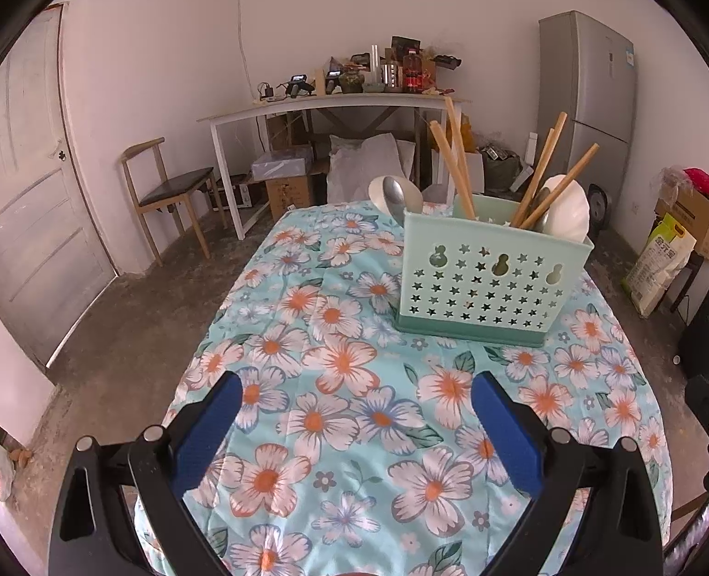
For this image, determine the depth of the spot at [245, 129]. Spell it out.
One hundred ninety-nine centimetres
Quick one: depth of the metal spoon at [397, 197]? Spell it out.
Twenty-four centimetres
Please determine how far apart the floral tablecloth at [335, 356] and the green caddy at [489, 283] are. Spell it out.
Sixteen centimetres
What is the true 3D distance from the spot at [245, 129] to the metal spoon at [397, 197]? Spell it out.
Two hundred thirty-five centimetres
